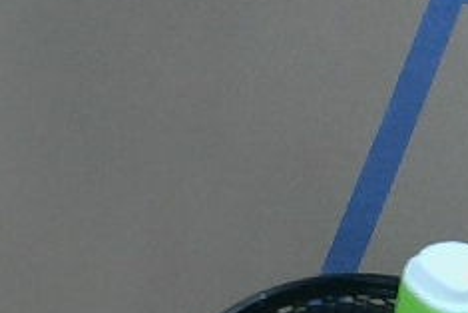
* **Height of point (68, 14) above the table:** 0.0 centimetres
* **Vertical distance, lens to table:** 27.2 centimetres
